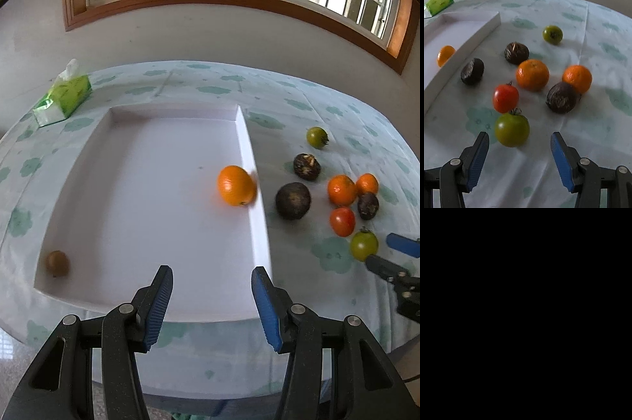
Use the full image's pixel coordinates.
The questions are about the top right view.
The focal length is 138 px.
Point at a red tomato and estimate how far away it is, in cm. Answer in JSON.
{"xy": [506, 98], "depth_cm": 15.2}
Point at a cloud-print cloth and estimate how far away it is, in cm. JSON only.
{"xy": [621, 48], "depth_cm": 23.7}
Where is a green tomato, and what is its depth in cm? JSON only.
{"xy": [511, 130], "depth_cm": 12.6}
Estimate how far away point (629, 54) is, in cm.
22.6
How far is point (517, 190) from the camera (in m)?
0.12
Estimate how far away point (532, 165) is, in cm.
13.6
